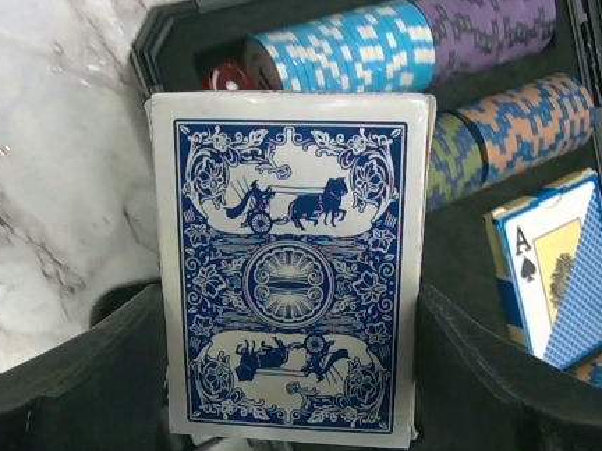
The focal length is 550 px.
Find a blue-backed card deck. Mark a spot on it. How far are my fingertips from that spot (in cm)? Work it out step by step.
Where the fingertips would meet: at (296, 298), depth ≈ 14.9 cm
Blue-backed card deck: at (293, 194), depth ≈ 12.9 cm
Forward = object depth - fingertip depth = 12.9 - 14.9 = -2.0 cm
Right of the fingertips ≈ 0.0 cm
Down from the fingertips ≈ -2.7 cm
Total distance = √(forward² + right² + down²) = √((-2.0)² + 0.0² + (-2.7)²) = 3.4 cm
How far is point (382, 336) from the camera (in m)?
0.135
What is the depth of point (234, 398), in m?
0.141
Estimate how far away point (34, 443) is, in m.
0.071
